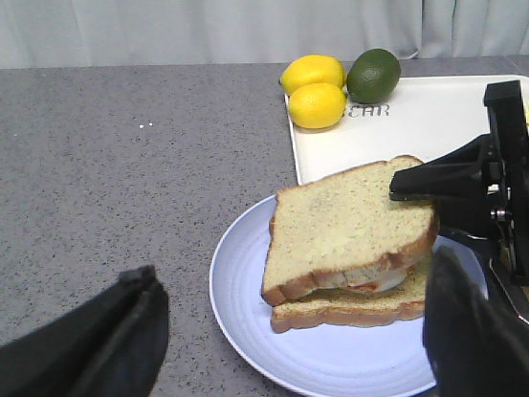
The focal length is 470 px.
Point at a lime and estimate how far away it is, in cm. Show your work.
Position in the image: (373, 74)
Edge pixels: (360, 103), (386, 51)
Span in pixels = sqrt((386 - 360)^2 + (103 - 51)^2) = 58 px
Real span ≈ 7.6 cm
Distance from the camera = focal length * real span / span in pixels = 470 * 7.6 / 58 = 61.6 cm
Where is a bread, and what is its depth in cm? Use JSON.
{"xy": [344, 225], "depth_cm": 36.6}
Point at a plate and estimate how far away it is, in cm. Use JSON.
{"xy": [316, 360], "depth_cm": 35.3}
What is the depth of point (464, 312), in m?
0.09
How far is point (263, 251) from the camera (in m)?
0.43
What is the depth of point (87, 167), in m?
0.54
